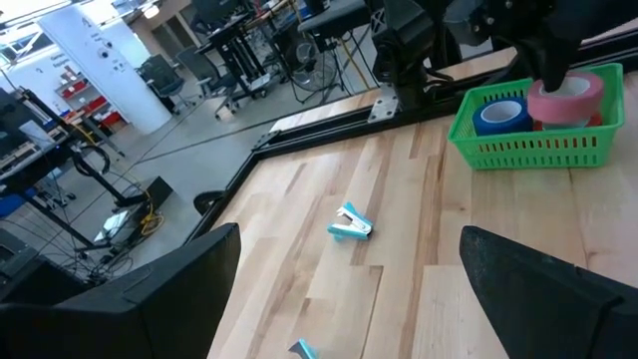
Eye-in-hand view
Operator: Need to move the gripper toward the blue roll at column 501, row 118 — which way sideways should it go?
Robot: right
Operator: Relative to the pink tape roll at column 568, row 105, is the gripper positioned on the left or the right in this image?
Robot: left
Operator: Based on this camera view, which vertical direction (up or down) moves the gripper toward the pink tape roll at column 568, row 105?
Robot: up
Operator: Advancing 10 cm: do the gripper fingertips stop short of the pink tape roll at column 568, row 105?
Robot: yes
